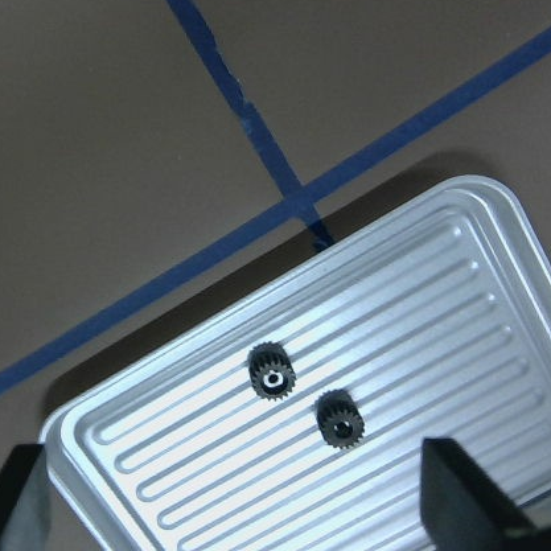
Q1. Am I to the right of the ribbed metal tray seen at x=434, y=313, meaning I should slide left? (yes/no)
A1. No

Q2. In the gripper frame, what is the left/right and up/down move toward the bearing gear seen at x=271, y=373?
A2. Right: 2.9 centimeters, then down: 2.0 centimeters

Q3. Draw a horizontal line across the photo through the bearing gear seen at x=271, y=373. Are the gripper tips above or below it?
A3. Below

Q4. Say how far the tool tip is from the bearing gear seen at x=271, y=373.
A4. Around 13.6 centimeters

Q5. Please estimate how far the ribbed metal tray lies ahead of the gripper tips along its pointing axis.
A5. Around 13.8 centimeters

